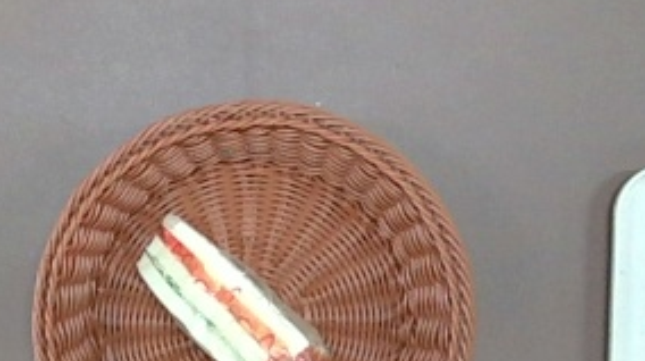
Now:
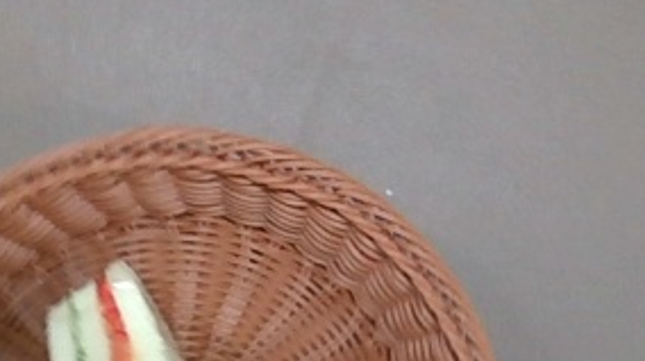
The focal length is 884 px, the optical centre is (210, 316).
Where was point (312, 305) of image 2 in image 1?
[299, 194]
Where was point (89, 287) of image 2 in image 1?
[155, 239]
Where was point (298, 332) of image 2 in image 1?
[297, 215]
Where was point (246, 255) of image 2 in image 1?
[244, 180]
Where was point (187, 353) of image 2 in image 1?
[233, 254]
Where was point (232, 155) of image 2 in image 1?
[211, 119]
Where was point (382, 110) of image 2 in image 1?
[292, 53]
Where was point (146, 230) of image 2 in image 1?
[175, 190]
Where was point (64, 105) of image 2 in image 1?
[91, 135]
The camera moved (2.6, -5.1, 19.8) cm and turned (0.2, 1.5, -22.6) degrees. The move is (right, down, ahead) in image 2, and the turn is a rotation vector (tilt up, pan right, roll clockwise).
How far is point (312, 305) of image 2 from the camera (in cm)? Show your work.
Match in image 1: (299, 194)
Lens distortion: small
Corrected for the turn = (299, 194) rotated by (-0.2, -1.5, 22.6) degrees = (316, 236)
Shift in y = 236 - 305 = -69 px
Pixels from centre = 236 - 316 = -80 px
Depth = (focal length × move down - pixels from centre × move ahead) / shift = (884 × (-5.1) - (-80) × 19.8) / (-69) = (-4508.4 - (-1584)) / (-69) = -2924.4 / (-69) = 42.4 cm
